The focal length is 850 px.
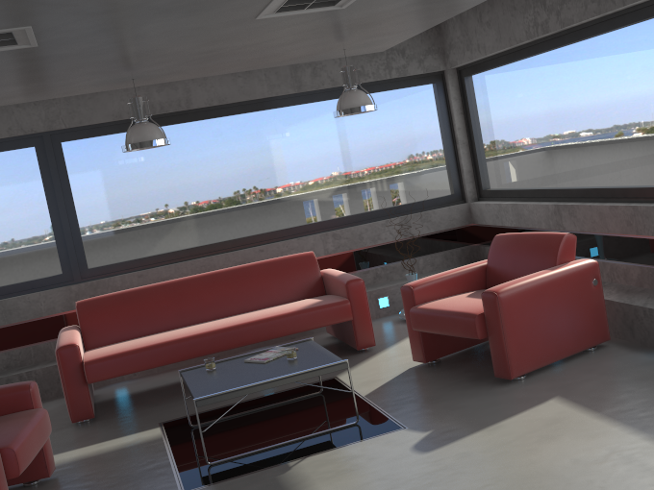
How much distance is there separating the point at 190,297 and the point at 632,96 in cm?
420

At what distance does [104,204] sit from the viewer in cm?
859

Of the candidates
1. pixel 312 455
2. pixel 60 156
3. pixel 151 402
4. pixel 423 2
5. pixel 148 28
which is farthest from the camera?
pixel 60 156

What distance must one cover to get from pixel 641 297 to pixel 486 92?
11.1ft

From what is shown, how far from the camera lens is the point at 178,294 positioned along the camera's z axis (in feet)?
25.8

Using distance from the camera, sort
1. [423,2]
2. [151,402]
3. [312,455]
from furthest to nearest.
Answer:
[151,402] → [423,2] → [312,455]

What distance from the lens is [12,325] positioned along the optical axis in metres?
8.30

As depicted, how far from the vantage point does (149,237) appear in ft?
28.6

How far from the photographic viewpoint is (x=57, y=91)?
6.92 metres

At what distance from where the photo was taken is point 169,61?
6258mm

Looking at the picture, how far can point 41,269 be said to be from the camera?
847cm

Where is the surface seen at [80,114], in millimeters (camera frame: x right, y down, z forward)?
(-2365, -1254, 8347)

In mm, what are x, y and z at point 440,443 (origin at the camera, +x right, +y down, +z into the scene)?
(668, 1163, 4978)

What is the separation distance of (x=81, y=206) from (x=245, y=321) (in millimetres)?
2402

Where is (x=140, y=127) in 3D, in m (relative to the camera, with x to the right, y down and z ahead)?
(-1.47, -0.94, 6.87)

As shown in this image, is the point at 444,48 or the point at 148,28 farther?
the point at 444,48

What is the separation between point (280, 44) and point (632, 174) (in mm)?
2992

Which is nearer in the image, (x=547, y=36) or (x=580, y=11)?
(x=580, y=11)

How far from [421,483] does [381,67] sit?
18.5ft

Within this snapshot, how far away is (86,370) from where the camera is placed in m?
6.84

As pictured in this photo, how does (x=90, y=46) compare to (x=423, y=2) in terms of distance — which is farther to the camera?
(x=423, y=2)

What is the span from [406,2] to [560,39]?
2.41m

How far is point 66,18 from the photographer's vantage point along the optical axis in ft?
13.8
